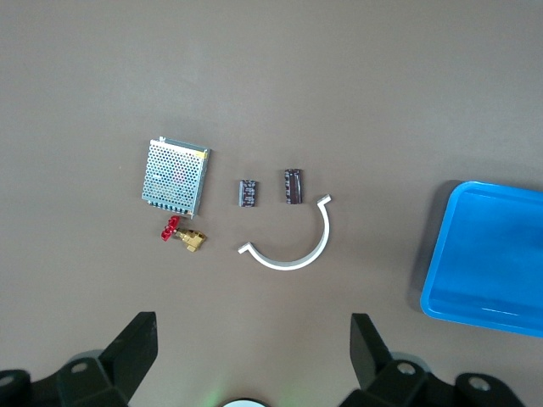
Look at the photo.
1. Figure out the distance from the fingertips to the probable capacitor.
440 mm
